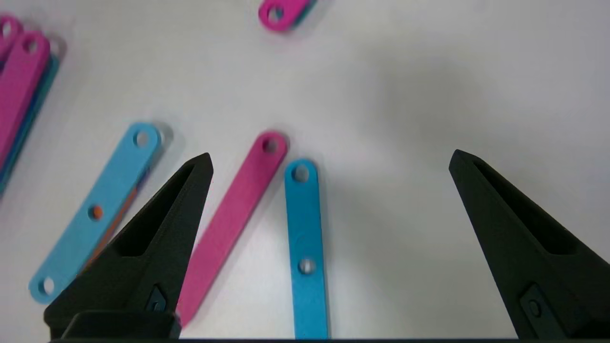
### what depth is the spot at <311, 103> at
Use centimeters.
About 18.0 cm.

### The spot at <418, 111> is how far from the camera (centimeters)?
About 17.5 cm.

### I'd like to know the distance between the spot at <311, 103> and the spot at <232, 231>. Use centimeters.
About 8.5 cm.

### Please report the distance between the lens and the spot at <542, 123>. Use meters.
About 0.169 m.

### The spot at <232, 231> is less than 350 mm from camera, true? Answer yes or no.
Yes.

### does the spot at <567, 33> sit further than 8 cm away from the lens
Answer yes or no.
Yes.

